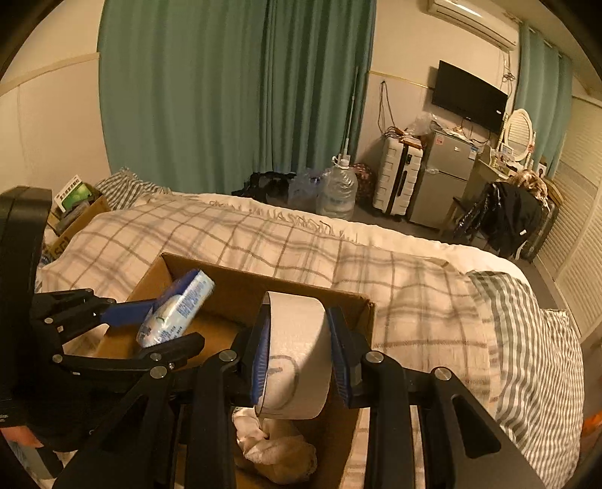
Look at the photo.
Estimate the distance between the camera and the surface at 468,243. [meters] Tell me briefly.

1.06 m from the camera.

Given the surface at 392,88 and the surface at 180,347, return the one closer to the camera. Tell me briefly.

Should be the surface at 180,347.

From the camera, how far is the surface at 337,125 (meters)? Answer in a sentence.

The camera is 1.84 m from the surface at 337,125.

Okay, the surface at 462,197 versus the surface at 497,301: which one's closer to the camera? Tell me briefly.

Going with the surface at 497,301.

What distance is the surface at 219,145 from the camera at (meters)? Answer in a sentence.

The camera is 1.43 m from the surface at 219,145.

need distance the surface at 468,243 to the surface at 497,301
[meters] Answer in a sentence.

That's roughly 1.08 m.

